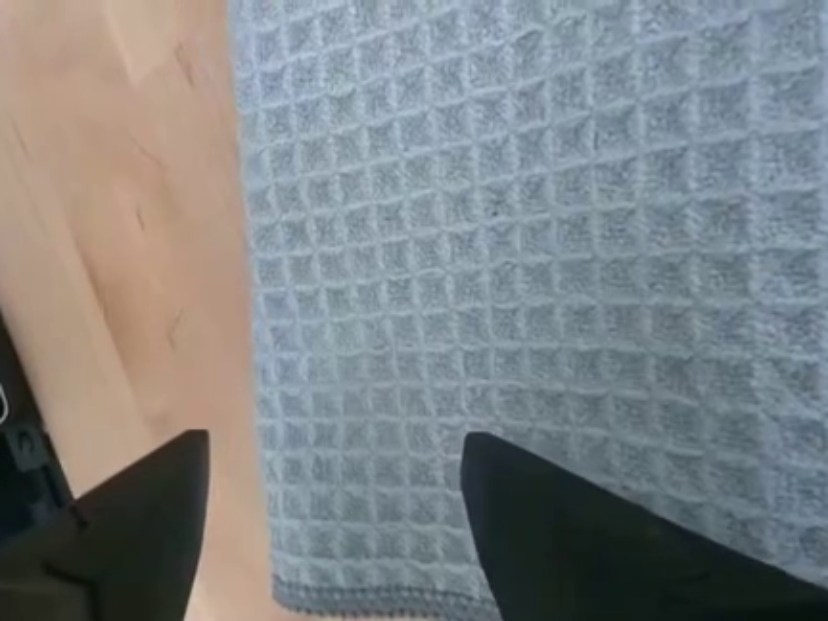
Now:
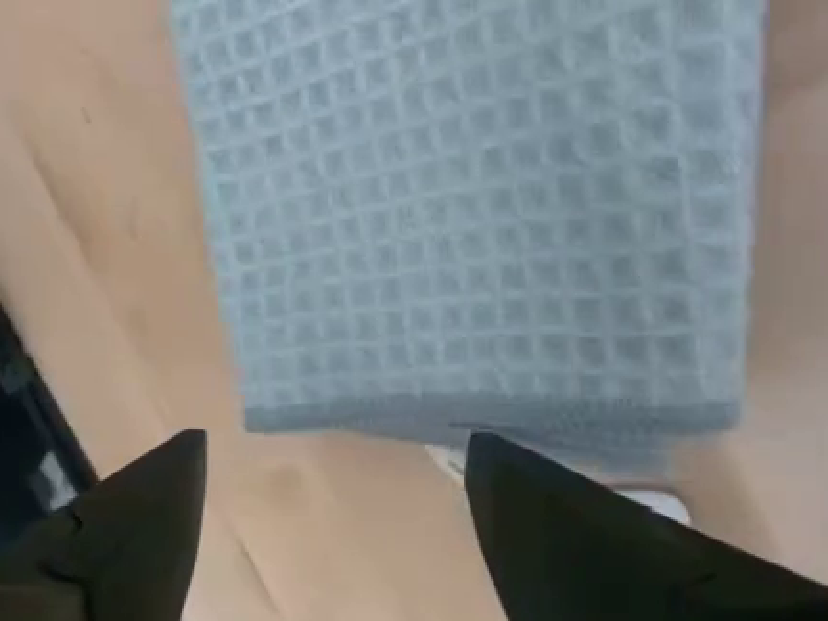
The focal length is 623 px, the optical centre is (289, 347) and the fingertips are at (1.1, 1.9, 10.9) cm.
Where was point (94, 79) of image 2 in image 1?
[153, 184]
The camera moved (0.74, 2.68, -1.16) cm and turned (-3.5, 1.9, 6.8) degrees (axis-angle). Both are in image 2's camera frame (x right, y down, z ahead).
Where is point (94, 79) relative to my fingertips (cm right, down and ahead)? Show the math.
In image 1: (153, 184)
Lens distortion: small
Without the rotation = (153, 184) rotated by (3.5, -1.9, -6.8) degrees = (107, 160)
Disparity in y = 160 - 79 = 81 px
Pixels from centre = 160 - 347 = -187 px
Depth = (focal length * move down - pixels from centre * move ahead) / disparity = (623 * 2.68 - (-187) * (-1.16)) / 81 = (1669.64 - 216.92) / 81 = 1452.72 / 81 = 17.9 cm
Right of the camera = (x - centre x) * depth / focal length = (94 - 289) * 17.9 / 623 = -5.6 cm
Down from the camera = (y - centre y) * depth / focal length = (79 - 347) * 17.9 / 623 = -7.7 cm
Offset = (right, down, depth) - fingertips = (-5.6, -7.7, 17.9) - (1.1, 1.9, 10.9) = (-6.7, -9.6, 7.0) cm
Would the fingertips close on that exact spot? no
